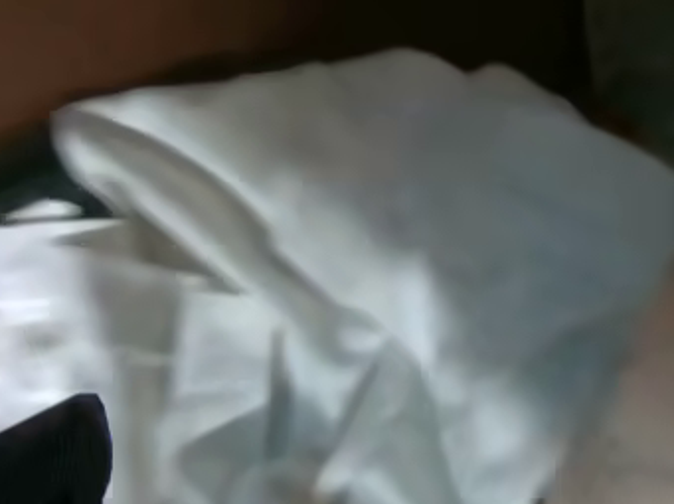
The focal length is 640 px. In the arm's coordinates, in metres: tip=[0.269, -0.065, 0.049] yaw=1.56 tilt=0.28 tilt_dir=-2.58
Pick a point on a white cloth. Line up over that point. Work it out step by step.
White cloth: pixel (342, 317)
Spot straight below the gripper: (452, 347)
Offset right in the picture ≈ -0.026 m
Offset up in the picture ≈ 0.002 m
Picture right, in the arm's axes = (cos(yaw), sin(yaw)) = (cos(1.56), sin(1.56)) = (0.011, 1.000)
Picture up, in the arm's axes = (-sin(yaw), cos(yaw)) = (-1.000, 0.011)
Move = offset right × picture right + offset up × picture up = -0.026 × (0.011, 1.000) + 0.002 × (-1.000, 0.011) = (-0.002, -0.026) m
New position = tip + move = (0.269, -0.065) + (-0.002, -0.026) = (0.267, -0.091) m
Length of the move = √((-0.002)² + (-0.026)²) = 0.026 m
Lined up before the move (within 0.02 m)? 0.026 ≥ 0.02, so no
